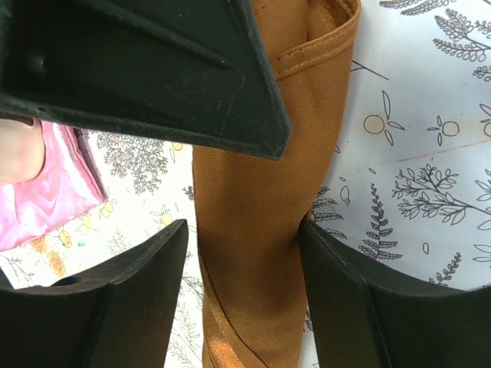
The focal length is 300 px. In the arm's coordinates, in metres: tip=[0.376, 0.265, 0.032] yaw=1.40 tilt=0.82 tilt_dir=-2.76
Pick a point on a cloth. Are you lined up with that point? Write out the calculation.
Cloth: pixel (36, 206)
Where the gripper would land if lowered straight down: (243, 226)
Offset right in the image ≈ -0.211 m
Offset up in the image ≈ -0.020 m (measured in the arm's xy plane; from this camera angle, the point appears above the landing spot)
Image right, in the arm's axes = (cos(yaw), sin(yaw)) = (cos(1.40), sin(1.40)) = (0.170, 0.985)
Image up, in the arm's axes = (-sin(yaw), cos(yaw)) = (-0.985, 0.170)
Move = offset right × image right + offset up × image up = -0.211 × (0.170, 0.985) + (-0.020) × (-0.985, 0.170) = (-0.016, -0.211) m
Goal = tip + move = (0.376, 0.265) + (-0.016, -0.211) = (0.360, 0.054) m
Distance to move = √((-0.016)² + (-0.211)²) = 0.212 m
Lined up (within 0.02 m)? 0.212 ≥ 0.02, so no
